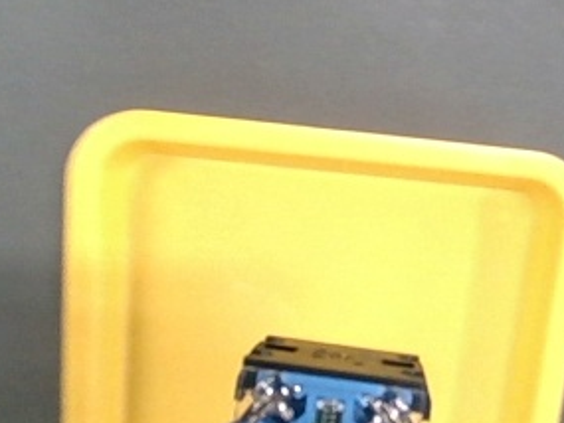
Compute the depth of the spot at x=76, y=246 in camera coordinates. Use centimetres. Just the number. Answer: 39.3
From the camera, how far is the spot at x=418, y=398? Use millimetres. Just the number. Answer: 131
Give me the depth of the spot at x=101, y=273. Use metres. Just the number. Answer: 0.399
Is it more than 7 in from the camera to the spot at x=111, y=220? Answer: yes
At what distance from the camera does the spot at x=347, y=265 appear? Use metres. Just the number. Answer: 0.418
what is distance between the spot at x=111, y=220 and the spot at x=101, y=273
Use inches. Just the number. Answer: 1.1
